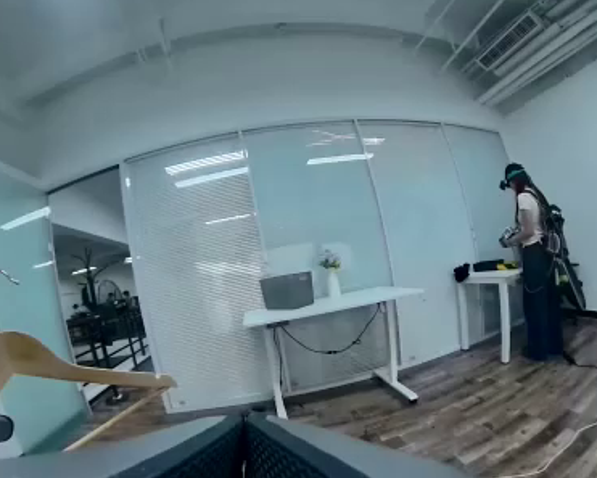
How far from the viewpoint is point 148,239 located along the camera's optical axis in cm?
180.0

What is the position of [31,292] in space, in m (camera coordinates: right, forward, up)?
(-2.170, 1.227, -0.322)

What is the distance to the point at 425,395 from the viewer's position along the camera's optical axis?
1.53 m

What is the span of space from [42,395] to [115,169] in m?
2.09

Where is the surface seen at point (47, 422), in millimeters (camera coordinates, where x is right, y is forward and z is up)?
(-1912, 888, -1352)

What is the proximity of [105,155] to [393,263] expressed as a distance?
2.82 m

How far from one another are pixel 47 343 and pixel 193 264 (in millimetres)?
1514

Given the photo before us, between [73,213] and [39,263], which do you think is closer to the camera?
[39,263]

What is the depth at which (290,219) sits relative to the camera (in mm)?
2074

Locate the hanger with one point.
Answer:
(37, 354)

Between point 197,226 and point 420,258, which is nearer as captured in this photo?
point 197,226

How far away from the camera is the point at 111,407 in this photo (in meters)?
1.52

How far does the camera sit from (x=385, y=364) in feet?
6.71

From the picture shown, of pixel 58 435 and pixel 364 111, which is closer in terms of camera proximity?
pixel 58 435

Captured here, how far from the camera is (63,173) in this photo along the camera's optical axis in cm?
170.2

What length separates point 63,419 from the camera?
105.3 cm

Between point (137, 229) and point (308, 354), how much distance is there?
1.82m

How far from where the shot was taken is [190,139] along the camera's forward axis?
2.01 meters
